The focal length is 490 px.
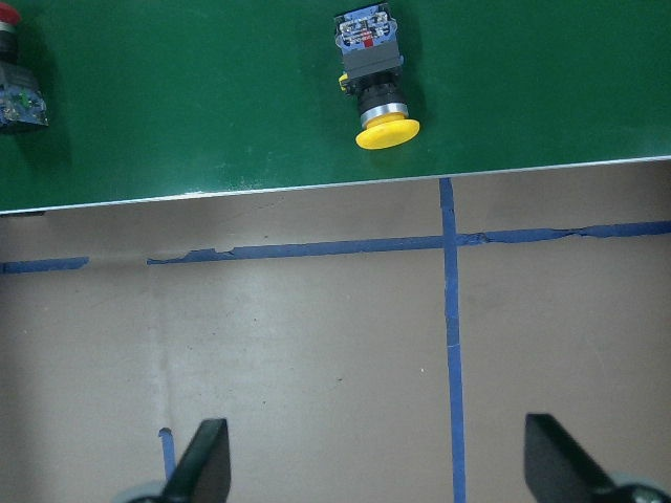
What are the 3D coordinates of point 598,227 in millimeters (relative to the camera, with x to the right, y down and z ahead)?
(199, -19, 370)

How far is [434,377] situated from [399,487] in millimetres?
100

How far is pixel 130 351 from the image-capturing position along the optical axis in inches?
16.26

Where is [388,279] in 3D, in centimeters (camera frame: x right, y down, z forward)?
(4.1, 2.1, 38.8)

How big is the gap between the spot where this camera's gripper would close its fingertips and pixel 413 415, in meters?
0.255

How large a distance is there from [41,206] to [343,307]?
0.756ft

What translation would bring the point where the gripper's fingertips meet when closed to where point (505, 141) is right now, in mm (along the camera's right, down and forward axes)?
(93, -127, 142)

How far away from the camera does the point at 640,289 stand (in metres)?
0.373

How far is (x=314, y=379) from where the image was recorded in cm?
40.3

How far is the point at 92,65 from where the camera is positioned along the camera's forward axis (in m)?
0.323

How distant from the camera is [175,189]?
325 mm

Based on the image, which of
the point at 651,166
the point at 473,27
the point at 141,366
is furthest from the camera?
the point at 141,366

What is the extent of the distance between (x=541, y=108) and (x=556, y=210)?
0.100 metres

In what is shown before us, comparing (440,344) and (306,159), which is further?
(440,344)

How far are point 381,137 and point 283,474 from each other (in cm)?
29.4

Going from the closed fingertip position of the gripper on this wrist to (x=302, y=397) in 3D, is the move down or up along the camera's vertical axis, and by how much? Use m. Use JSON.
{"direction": "down", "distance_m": 0.063}

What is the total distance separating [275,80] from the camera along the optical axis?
0.314 m

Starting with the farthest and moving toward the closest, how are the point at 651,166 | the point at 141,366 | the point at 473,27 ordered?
the point at 141,366 → the point at 651,166 → the point at 473,27

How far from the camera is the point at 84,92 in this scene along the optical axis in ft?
1.069

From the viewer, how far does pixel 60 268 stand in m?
0.410

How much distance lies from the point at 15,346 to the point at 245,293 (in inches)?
8.33

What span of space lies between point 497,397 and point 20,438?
0.415 m

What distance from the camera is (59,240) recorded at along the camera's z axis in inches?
16.04

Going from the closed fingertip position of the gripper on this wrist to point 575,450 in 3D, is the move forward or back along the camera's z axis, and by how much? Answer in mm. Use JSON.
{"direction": "back", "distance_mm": 39}

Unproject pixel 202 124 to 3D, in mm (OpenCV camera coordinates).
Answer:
(-88, -85, 320)

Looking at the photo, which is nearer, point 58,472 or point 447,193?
point 447,193

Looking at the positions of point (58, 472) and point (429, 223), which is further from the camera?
point (58, 472)
